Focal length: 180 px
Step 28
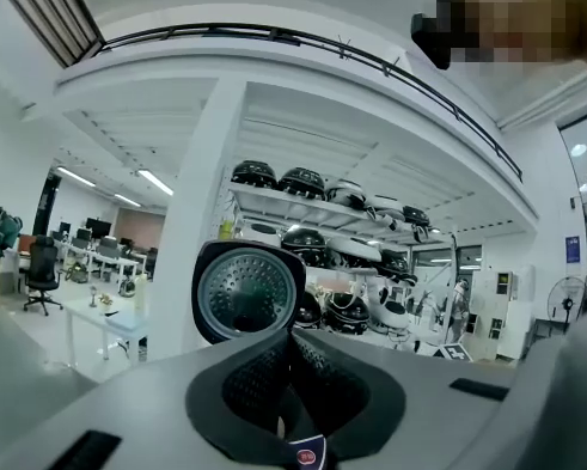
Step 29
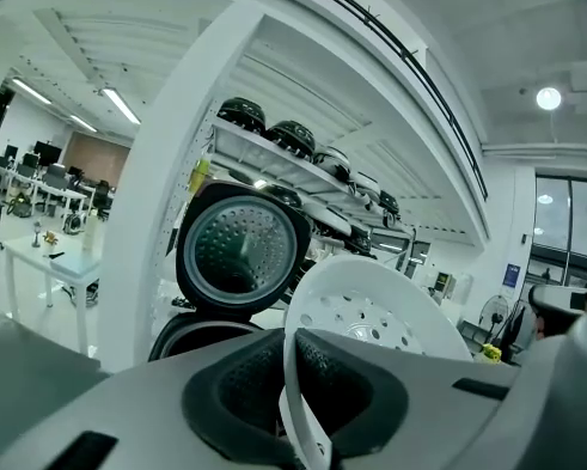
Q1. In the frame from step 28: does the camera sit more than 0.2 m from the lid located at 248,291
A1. yes

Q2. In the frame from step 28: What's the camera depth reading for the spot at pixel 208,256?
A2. 0.38 m.

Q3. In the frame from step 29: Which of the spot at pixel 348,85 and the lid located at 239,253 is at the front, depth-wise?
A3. It looks like the lid located at 239,253 is nearer.

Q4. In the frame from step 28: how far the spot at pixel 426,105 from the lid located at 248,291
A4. 2.06 m or so.

